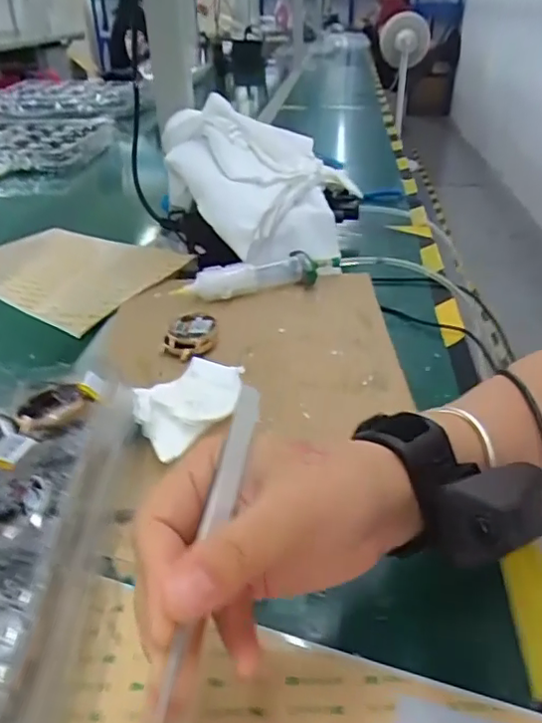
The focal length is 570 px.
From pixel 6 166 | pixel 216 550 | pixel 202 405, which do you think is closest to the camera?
pixel 216 550

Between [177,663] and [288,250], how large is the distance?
1.633ft

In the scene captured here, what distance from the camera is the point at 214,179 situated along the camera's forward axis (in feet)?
2.033

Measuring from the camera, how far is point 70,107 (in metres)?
1.655

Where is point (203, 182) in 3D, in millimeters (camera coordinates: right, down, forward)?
(-73, -194, 623)

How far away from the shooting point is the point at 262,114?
8.526 ft

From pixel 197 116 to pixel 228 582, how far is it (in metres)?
0.584

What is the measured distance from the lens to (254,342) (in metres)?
0.495

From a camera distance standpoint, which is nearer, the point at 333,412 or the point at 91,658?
the point at 91,658

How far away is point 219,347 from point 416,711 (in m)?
0.305

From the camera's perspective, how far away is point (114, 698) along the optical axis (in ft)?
0.844

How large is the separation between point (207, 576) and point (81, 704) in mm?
129

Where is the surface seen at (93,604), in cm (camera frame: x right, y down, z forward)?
(-9.1, 12.5, 29.3)

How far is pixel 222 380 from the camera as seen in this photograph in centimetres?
43.5

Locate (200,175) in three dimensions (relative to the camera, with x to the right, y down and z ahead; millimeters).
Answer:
(-77, -204, 630)

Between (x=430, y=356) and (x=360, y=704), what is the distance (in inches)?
12.07

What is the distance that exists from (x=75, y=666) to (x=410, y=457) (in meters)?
0.184

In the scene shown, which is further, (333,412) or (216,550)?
(333,412)

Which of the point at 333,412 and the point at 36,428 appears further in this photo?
the point at 333,412

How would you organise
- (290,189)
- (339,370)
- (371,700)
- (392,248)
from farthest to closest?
(392,248)
(290,189)
(339,370)
(371,700)

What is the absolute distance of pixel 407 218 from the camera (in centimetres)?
76.5

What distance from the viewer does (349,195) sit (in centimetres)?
71.7

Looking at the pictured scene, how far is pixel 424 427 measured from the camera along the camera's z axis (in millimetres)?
265
